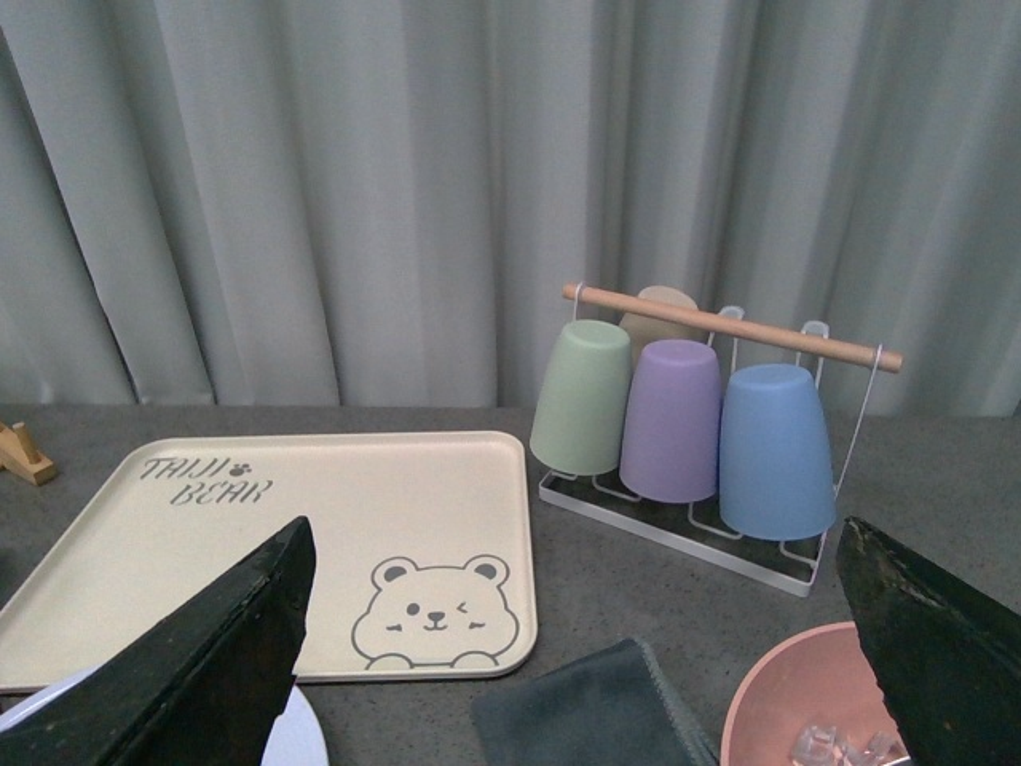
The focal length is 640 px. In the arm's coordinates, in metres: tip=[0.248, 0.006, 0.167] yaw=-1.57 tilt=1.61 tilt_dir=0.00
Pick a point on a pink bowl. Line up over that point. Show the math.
Pink bowl: pixel (806, 702)
Spot straight below the gripper: below the image
Offset right in the image ≈ 0.138 m
Offset up in the image ≈ 0.136 m
Image right, in the arm's axes = (cos(yaw), sin(yaw)) = (cos(-1.57), sin(-1.57)) = (0.001, -1.000)
Image up, in the arm's axes = (-sin(yaw), cos(yaw)) = (1.000, 0.001)
Move = offset right × image right + offset up × image up = 0.138 × (0.001, -1.000) + 0.136 × (1.000, 0.001) = (0.136, -0.138) m
Target = tip + move = (0.248, 0.006) + (0.136, -0.138) = (0.384, -0.132) m
Length of the move = √(0.136² + (-0.138)²) = 0.194 m
Lined up to begin with (within 0.02 m)? 0.194 ≥ 0.02, so no
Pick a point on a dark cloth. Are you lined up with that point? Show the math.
Dark cloth: pixel (591, 709)
Spot straight below the gripper: below the image
Offset right in the image ≈ 0.031 m
Offset up in the image ≈ 0.165 m
Image right, in the arm's axes = (cos(yaw), sin(yaw)) = (cos(-1.57), sin(-1.57)) = (0.001, -1.000)
Image up, in the arm's axes = (-sin(yaw), cos(yaw)) = (1.000, 0.001)
Move = offset right × image right + offset up × image up = 0.031 × (0.001, -1.000) + 0.165 × (1.000, 0.001) = (0.165, -0.031) m
Target = tip + move = (0.248, 0.006) + (0.165, -0.031) = (0.413, -0.025) m
Length of the move = √(0.165² + (-0.031)²) = 0.168 m
Lined up (within 0.02 m)? 0.168 ≥ 0.02, so no
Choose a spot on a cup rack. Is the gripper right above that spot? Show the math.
Cup rack: pixel (683, 538)
Spot straight below the gripper: below the image
Offset right in the image ≈ 0.120 m
Offset up in the image ≈ 0.312 m
Image right, in the arm's axes = (cos(yaw), sin(yaw)) = (cos(-1.57), sin(-1.57)) = (0.001, -1.000)
Image up, in the arm's axes = (-sin(yaw), cos(yaw)) = (1.000, 0.001)
Move = offset right × image right + offset up × image up = 0.120 × (0.001, -1.000) + 0.312 × (1.000, 0.001) = (0.312, -0.120) m
Target = tip + move = (0.248, 0.006) + (0.312, -0.120) = (0.560, -0.114) m
Length of the move = √(0.312² + (-0.120)²) = 0.334 m
Lined up (within 0.02 m)? 0.334 ≥ 0.02, so no
